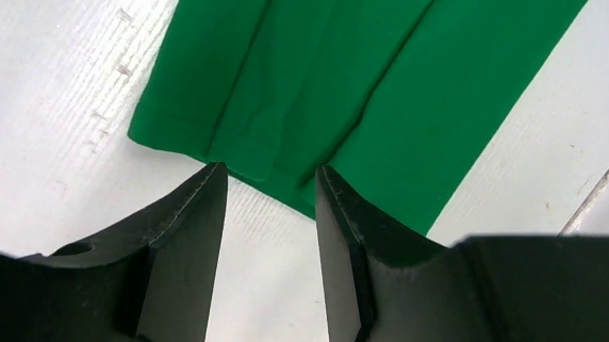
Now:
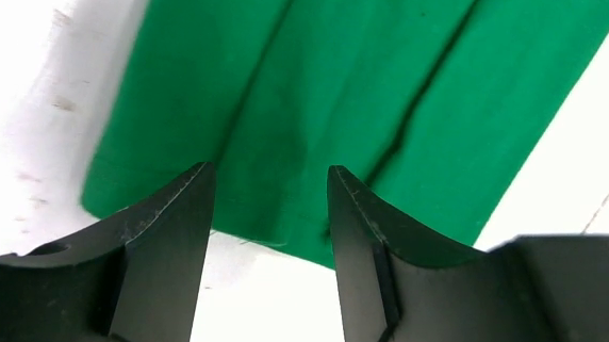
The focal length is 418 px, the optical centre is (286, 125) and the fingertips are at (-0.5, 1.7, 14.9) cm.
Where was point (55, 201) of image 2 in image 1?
[114, 133]
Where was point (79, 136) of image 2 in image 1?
[131, 91]
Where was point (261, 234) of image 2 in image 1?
[248, 174]
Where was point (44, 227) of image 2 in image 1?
[105, 151]
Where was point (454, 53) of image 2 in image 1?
[402, 55]
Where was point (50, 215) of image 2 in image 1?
[110, 143]
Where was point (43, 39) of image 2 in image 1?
[114, 28]
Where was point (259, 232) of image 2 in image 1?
[247, 172]
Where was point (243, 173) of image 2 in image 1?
[236, 125]
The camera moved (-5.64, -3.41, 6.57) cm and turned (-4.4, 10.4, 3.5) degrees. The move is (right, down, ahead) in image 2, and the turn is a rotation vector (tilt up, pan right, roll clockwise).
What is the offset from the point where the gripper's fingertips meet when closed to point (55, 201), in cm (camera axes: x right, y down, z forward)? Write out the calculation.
Same point in image 1: (114, 133)
Lens distortion: small
Corrected for the turn = (114, 133) rotated by (4.4, -10.4, -3.5) degrees = (17, 114)
Shift in y = 114 - 201 = -87 px
Pixels from centre = 114 - 125 = -11 px
Depth = (focal length * move down - pixels from centre * move ahead) / shift = (418 * (-3.41) - (-11) * 6.57) / (-87) = (-1425.38 - (-72.27)) / (-87) = -1353.11 / (-87) = 15.6 cm
Right of the camera = (x - centre x) * depth / focal length = (55 - 286) * 15.6 / 418 = -8.6 cm
Down from the camera = (y - centre y) * depth / focal length = (201 - 125) * 15.6 / 418 = 2.8 cm
From the fingertips = (right, down, depth) - fingertips = (-8.6, 2.8, 15.6) - (-0.5, 1.7, 14.9) = (-8.1, 1.1, 0.7) cm
Is that point where the fingertips would close? no
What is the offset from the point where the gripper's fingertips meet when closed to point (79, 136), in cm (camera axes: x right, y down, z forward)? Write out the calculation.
Same point in image 1: (131, 91)
Lens distortion: small
Corrected for the turn = (131, 91) rotated by (4.4, -10.4, -3.5) degrees = (32, 67)
Shift in y = 67 - 136 = -69 px
Pixels from centre = 67 - 125 = -58 px
Depth = (focal length * move down - pixels from centre * move ahead) / shift = (418 * (-3.41) - (-58) * 6.57) / (-69) = (-1425.38 - (-381.06)) / (-69) = -1044.32 / (-69) = 15.1 cm
Right of the camera = (x - centre x) * depth / focal length = (79 - 286) * 15.1 / 418 = -7.5 cm
Down from the camera = (y - centre y) * depth / focal length = (136 - 125) * 15.1 / 418 = 0.4 cm
From the fingertips = (right, down, depth) - fingertips = (-7.5, 0.4, 15.1) - (-0.5, 1.7, 14.9) = (-7.0, -1.3, 0.2) cm
Is that point where the fingertips would close? no
